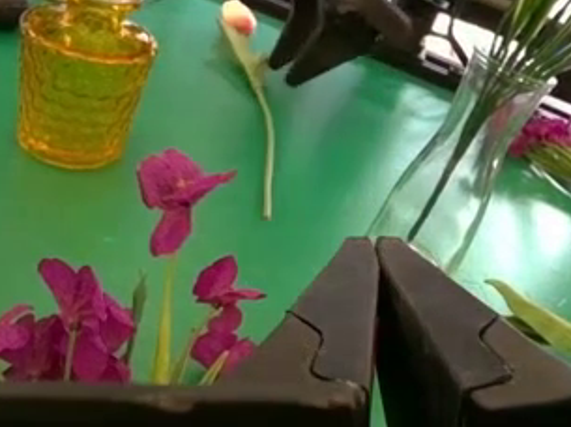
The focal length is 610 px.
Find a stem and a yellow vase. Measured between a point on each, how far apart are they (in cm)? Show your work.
Stem: at (161, 369), depth ≈ 25.1 cm
Yellow vase: at (87, 51), depth ≈ 32.3 cm
Gap across the image ≈ 15.6 cm
Depth gap = 32.3 - 25.1 = 7.2 cm
Distance = √(gap across the image² + depth gap²) = √(15.6² + 7.2²) = 17.2 cm
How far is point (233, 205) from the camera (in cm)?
38.1
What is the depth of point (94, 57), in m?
0.322
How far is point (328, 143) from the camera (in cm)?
50.1
